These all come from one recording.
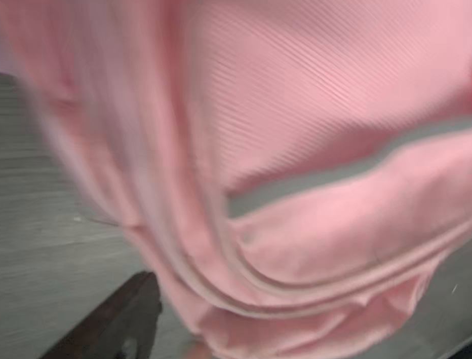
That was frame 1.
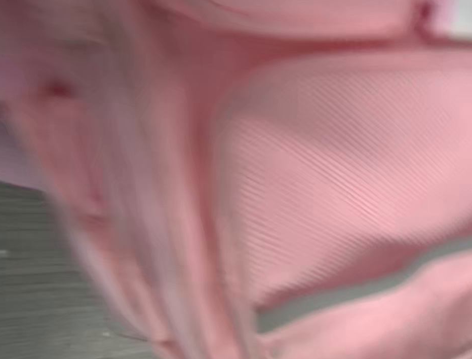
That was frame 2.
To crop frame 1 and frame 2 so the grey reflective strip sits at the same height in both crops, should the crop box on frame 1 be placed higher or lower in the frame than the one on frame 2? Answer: higher
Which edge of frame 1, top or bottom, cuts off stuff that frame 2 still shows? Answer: top
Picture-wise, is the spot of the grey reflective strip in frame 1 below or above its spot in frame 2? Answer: above
